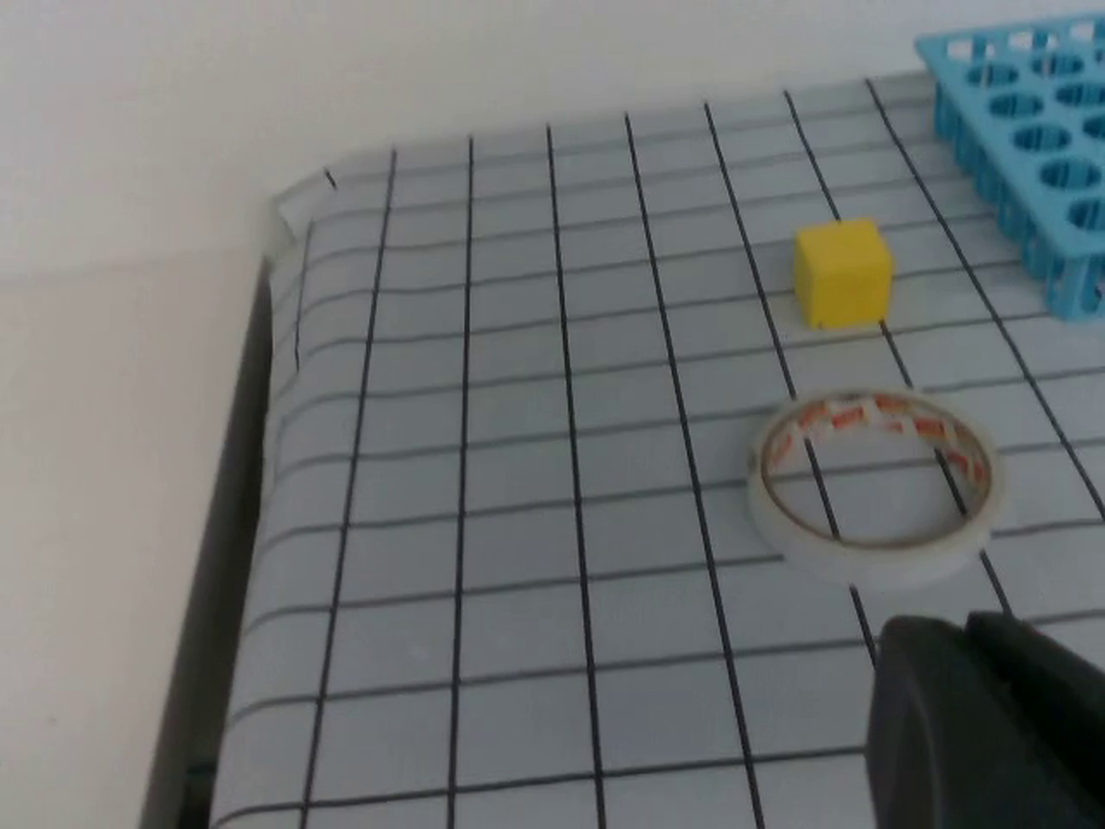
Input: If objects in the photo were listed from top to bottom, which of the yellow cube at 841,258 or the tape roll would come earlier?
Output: the yellow cube
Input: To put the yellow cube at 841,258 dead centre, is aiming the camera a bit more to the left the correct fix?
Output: no
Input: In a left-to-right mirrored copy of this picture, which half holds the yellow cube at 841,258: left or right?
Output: left
